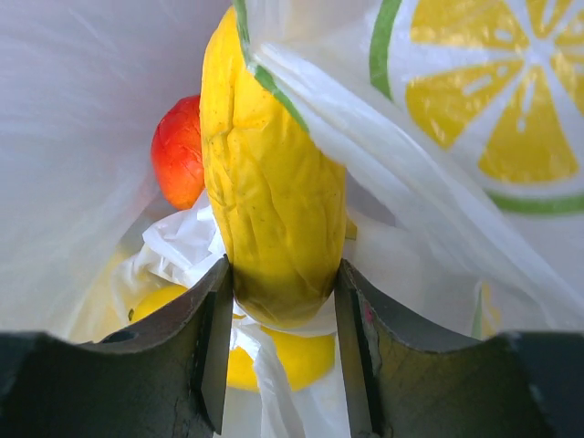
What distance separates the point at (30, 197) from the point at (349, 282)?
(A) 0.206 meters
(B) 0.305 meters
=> (B) 0.305 meters
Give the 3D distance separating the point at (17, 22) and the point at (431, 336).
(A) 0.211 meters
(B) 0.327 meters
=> (B) 0.327 meters
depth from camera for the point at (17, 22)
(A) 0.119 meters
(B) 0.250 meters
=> (B) 0.250 meters
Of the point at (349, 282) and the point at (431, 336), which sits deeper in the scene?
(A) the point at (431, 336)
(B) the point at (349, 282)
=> (B) the point at (349, 282)
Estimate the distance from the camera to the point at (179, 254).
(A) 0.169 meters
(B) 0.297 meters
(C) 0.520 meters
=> (A) 0.169 meters
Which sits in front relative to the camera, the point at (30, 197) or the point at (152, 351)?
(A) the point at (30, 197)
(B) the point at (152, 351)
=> (B) the point at (152, 351)
